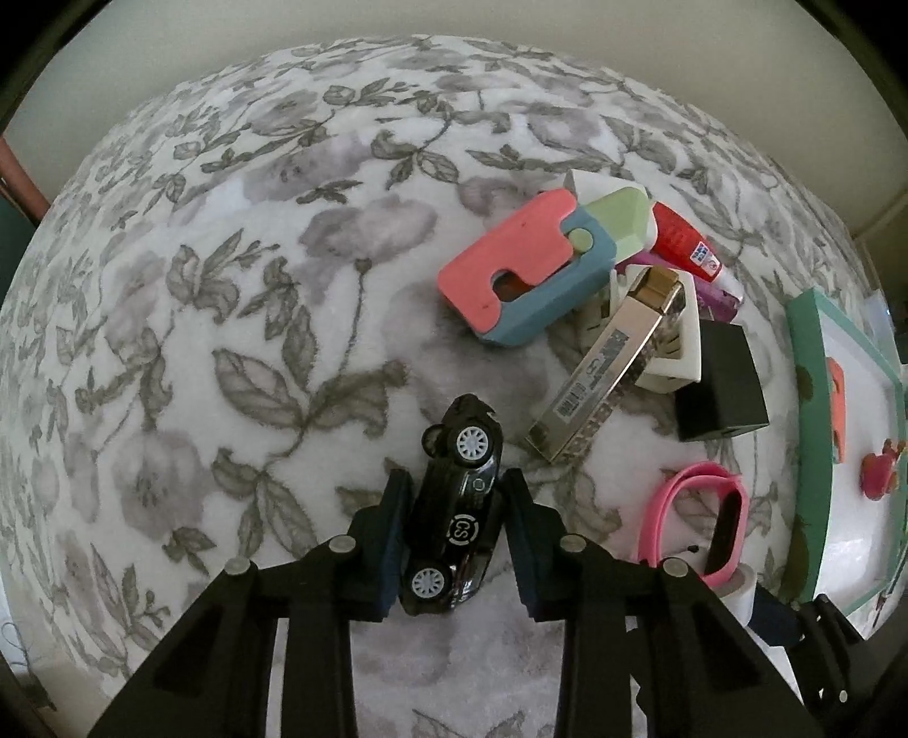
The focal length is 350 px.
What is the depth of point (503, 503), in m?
0.105
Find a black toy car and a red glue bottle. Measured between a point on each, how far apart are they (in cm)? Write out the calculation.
Black toy car: pixel (452, 529), depth ≈ 9.8 cm
Red glue bottle: pixel (679, 244), depth ≈ 14.6 cm
Difference in the image plane ≈ 17.0 cm
Depth difference = 14.6 − 9.8 = 4.8 cm
Straight-line distance = √(difference in the image plane² + depth difference²) = √(17.0² + 4.8²) = 17.7 cm
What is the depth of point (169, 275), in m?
0.147
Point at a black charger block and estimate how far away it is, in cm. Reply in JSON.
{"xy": [723, 406], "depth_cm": 11.1}
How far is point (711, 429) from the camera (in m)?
0.113
